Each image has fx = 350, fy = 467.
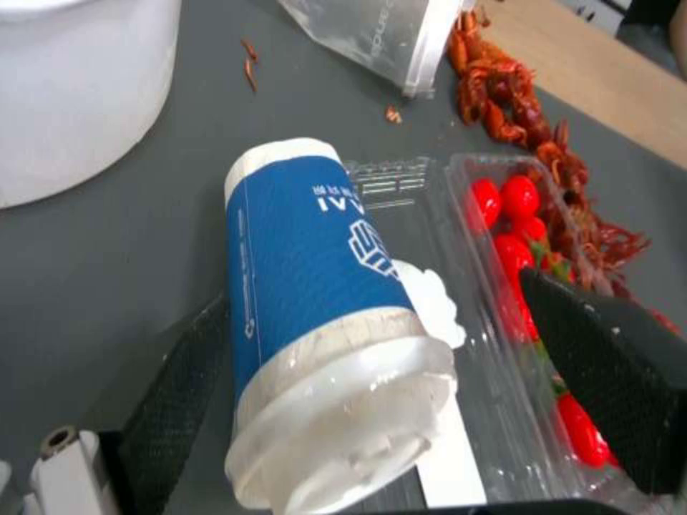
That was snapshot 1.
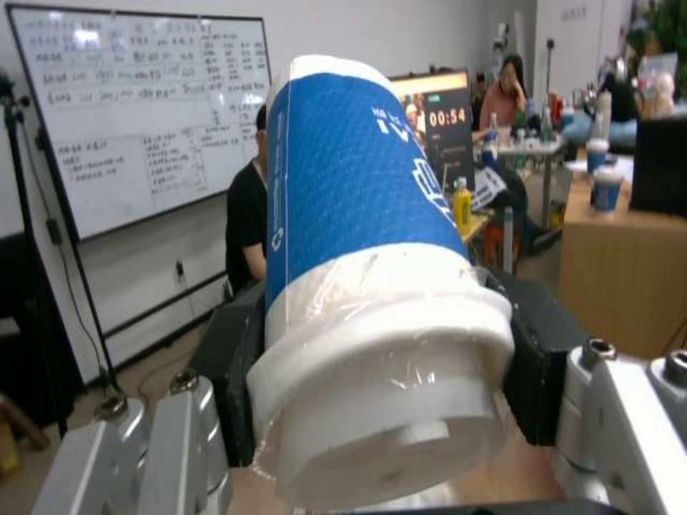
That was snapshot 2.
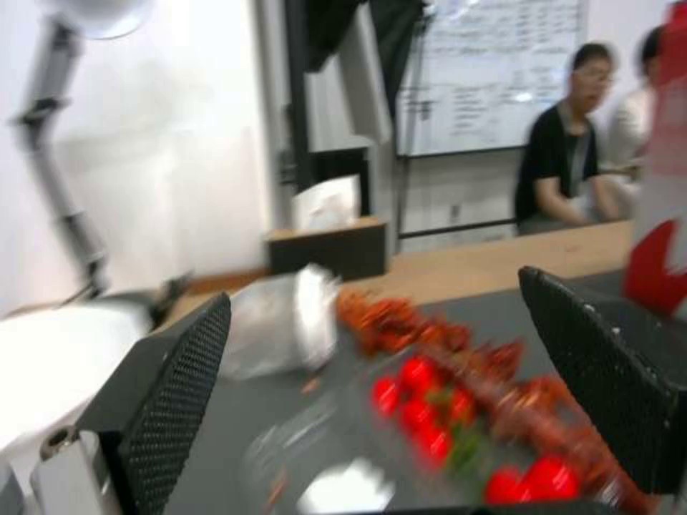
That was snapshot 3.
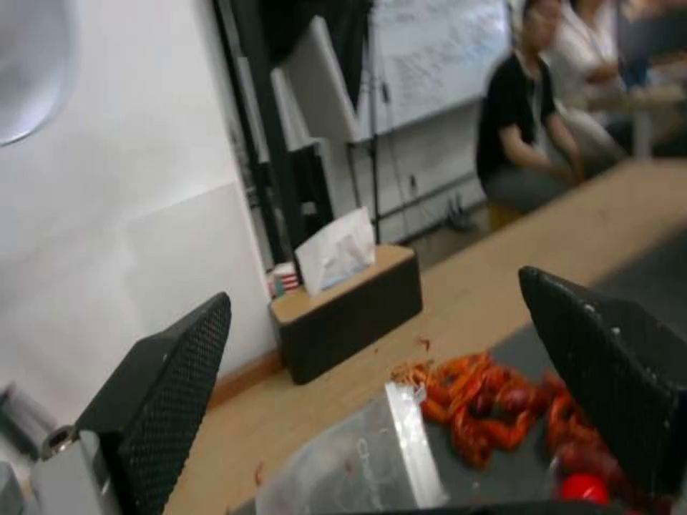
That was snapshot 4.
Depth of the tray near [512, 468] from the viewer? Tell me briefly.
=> About 30.5 centimeters from the camera.
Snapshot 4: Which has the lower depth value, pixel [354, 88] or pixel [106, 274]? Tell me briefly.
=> Pixel [106, 274], by the look of it.
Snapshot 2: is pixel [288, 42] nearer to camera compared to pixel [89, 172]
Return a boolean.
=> false
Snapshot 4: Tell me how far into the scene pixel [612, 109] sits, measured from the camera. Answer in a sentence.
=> Pixel [612, 109] sits about 139.4 centimeters away.
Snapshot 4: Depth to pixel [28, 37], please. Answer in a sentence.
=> I'd estimate 22.4 centimeters.
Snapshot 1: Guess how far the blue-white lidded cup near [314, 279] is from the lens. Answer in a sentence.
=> I'd estimate 12.6 centimeters.
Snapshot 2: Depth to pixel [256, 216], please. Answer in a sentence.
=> It's about 161.3 centimeters away.
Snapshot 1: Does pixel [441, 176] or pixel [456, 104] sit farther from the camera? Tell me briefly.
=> Pixel [456, 104], by depth.
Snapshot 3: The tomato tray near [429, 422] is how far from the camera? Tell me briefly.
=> Around 28.7 centimeters.
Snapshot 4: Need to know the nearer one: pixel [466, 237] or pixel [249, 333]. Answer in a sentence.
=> Pixel [249, 333] is closer to the camera.
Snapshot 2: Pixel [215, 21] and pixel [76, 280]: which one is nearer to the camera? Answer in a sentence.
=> Pixel [76, 280] is closest.
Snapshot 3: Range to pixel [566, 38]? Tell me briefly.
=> Looks like 257.2 centimeters.
